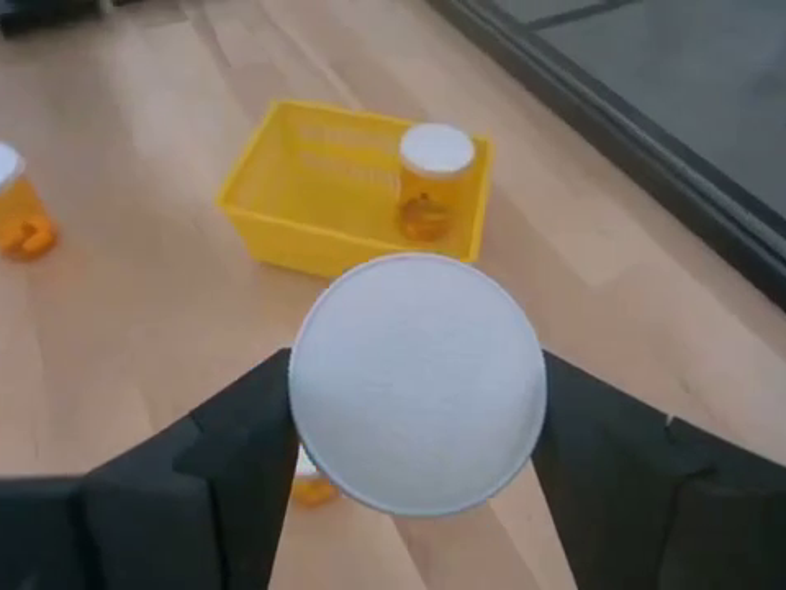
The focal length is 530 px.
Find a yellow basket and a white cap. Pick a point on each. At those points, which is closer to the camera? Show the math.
Yellow basket: at (310, 194), depth ≈ 39.3 cm
White cap: at (418, 358), depth ≈ 8.9 cm
Comparison: 8.9 < 39.3
Answer: white cap
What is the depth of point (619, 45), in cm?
229.1
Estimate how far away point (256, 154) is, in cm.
34.7
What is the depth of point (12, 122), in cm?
43.6
